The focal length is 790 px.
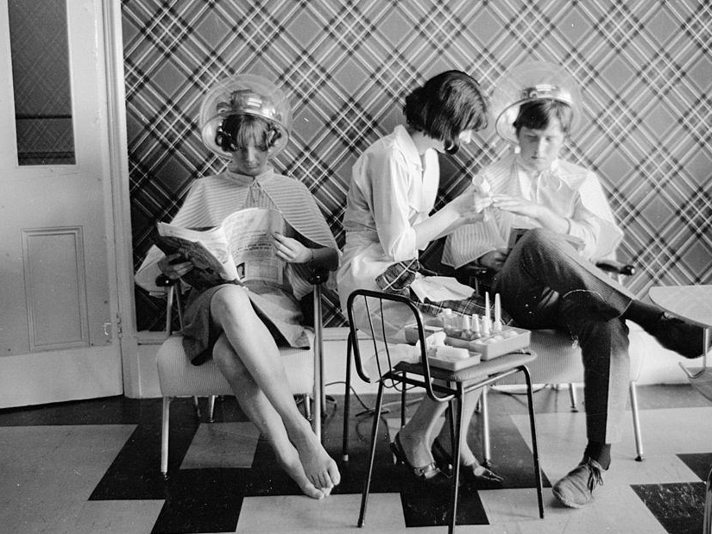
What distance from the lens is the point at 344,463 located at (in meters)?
2.56

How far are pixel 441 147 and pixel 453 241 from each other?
15.4 inches

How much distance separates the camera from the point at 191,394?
8.01 feet

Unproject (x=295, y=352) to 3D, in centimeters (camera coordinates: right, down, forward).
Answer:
(-19, 27, 249)

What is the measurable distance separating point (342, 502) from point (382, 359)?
44cm

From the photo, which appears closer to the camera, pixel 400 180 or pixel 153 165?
pixel 400 180

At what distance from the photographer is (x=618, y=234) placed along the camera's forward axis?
271cm

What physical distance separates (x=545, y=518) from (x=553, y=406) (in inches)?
35.9

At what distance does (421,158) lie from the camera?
8.62 feet

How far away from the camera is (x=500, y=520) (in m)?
2.16

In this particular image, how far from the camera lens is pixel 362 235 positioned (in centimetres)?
258

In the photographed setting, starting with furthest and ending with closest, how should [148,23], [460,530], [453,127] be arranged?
[148,23] > [453,127] > [460,530]

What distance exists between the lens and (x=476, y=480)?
238 centimetres

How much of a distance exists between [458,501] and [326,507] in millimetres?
376

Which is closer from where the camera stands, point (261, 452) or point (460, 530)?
point (460, 530)

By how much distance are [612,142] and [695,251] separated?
0.58m

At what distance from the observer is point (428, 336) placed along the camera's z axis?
212cm

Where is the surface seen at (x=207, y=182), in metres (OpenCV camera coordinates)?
(-0.53, -0.30, 2.84)

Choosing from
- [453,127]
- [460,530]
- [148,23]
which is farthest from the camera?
[148,23]

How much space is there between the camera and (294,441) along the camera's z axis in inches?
93.7

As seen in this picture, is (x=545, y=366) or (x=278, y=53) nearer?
(x=545, y=366)

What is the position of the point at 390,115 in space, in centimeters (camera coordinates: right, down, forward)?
(14, -60, 312)

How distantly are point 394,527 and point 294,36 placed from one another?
1.87 metres
